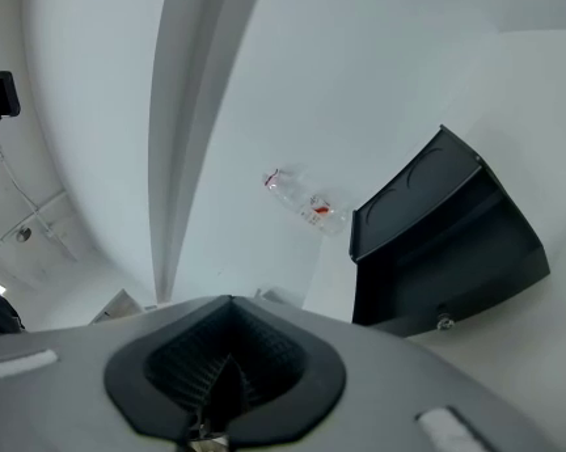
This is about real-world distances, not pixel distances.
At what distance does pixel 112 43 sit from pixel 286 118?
606mm

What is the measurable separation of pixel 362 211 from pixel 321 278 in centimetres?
24.2

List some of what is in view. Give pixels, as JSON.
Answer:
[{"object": "knob", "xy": [443, 322]}]

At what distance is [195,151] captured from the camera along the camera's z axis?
0.68m

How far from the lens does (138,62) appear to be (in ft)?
1.10

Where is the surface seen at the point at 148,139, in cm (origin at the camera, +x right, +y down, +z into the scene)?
(-43.7, -28.7, 51.5)

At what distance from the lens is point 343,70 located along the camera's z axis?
1.344 feet

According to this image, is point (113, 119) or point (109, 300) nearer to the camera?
point (113, 119)

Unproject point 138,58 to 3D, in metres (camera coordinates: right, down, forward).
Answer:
(-0.370, -0.460, 0.328)

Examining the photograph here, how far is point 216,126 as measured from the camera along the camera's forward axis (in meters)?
0.59

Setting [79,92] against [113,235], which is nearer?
[79,92]

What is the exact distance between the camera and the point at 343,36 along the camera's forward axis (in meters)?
0.35

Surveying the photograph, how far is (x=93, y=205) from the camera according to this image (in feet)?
3.55

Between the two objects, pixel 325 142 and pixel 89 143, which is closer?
pixel 325 142

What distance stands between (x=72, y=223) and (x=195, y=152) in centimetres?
225.0

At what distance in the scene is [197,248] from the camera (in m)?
1.15

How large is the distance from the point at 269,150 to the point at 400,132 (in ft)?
1.25

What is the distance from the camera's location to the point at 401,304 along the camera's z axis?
28.3cm
